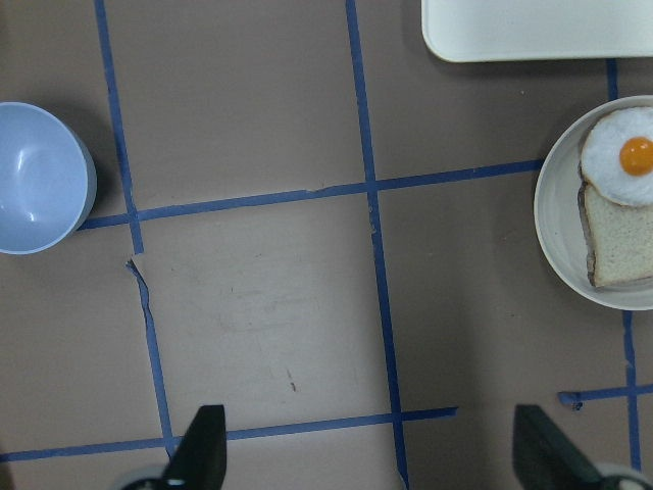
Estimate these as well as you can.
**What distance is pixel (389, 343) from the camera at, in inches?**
Roughly 18.8 in.

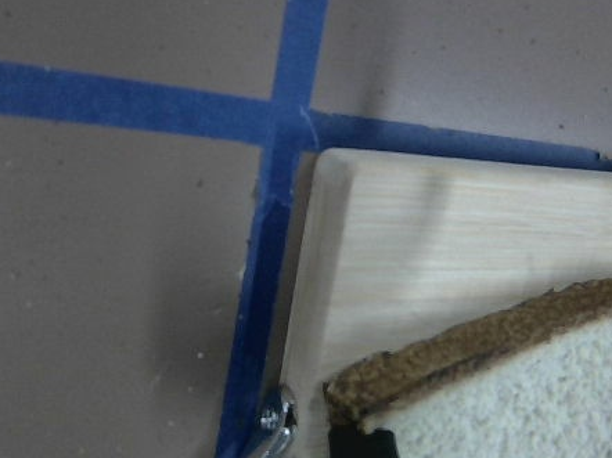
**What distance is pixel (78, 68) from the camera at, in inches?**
Roughly 5.0 in.

